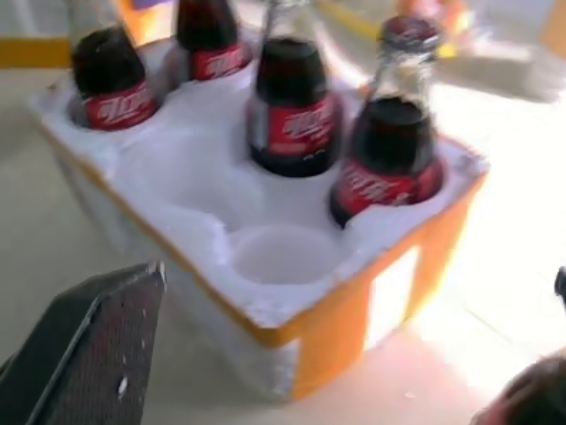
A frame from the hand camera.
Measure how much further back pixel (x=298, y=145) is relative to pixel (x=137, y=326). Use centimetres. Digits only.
25.7

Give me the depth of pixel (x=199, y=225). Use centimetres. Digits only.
28.4

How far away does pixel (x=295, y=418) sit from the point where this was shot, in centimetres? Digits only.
30.7

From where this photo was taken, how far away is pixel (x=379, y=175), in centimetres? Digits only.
28.9

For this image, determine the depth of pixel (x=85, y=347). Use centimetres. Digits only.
6.6

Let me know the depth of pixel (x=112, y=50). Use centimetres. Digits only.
33.5

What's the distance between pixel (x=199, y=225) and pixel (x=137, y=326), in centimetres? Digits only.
19.9

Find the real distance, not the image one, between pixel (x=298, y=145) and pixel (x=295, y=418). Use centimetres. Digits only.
15.9

